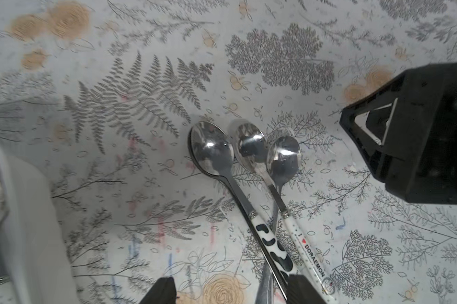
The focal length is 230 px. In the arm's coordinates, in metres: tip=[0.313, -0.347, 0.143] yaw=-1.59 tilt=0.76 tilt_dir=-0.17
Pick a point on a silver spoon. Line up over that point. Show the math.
Silver spoon: pixel (250, 138)
Going straight down, the gripper lands at: (209, 251)
Offset right in the image ≈ 0.037 m
Offset up in the image ≈ 0.100 m
Image right, in the arm's axes = (cos(yaw), sin(yaw)) = (cos(-1.59), sin(-1.59)) = (-0.019, -1.000)
Image up, in the arm's axes = (-sin(yaw), cos(yaw)) = (1.000, -0.019)
Move = offset right * image right + offset up * image up = 0.037 * (-0.019, -1.000) + 0.100 * (1.000, -0.019) = (0.099, -0.039) m
Goal = tip + move = (0.313, -0.347) + (0.099, -0.039) = (0.412, -0.386) m
Distance to move = sqrt(0.099^2 + (-0.039)^2) = 0.106 m
Lined up already (within 0.02 m)? 0.106 >= 0.02, so no
